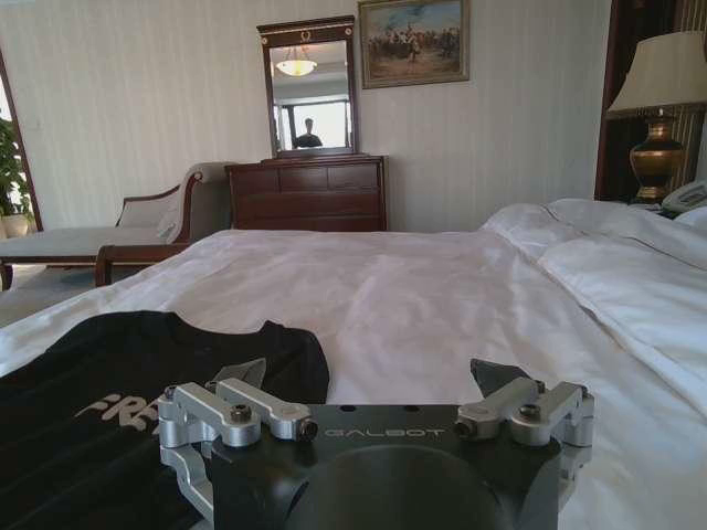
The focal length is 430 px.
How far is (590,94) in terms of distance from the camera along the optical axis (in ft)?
10.075

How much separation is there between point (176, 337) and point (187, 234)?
2536 mm

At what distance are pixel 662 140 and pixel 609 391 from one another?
1.974 meters

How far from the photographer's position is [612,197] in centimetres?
308.3

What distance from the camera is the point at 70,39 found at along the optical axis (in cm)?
354.8

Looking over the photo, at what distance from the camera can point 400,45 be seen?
10.423 ft

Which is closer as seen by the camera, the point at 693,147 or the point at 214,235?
the point at 214,235

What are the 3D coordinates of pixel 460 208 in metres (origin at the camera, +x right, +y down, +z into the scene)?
(0.889, -0.472, 3.418)

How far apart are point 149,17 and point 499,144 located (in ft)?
9.589

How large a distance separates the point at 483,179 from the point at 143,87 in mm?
2869

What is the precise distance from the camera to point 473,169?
3.330 m

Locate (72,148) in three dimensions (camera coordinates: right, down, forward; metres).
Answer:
(-2.431, -1.056, 3.795)

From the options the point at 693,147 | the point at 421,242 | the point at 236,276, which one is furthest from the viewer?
the point at 693,147

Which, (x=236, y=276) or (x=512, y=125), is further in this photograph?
(x=512, y=125)

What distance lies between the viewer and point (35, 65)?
3652mm

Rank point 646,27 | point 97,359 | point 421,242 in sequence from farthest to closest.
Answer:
point 646,27 > point 421,242 > point 97,359

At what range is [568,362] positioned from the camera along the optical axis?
21.61 inches

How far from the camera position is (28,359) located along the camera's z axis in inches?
26.16

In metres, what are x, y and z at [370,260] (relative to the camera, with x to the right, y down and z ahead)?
(0.061, -0.021, 1.150)

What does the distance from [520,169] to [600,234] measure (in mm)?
2466

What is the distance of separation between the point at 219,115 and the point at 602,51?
113.89 inches

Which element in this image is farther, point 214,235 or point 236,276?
point 214,235

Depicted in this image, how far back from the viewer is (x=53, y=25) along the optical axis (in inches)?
139.44
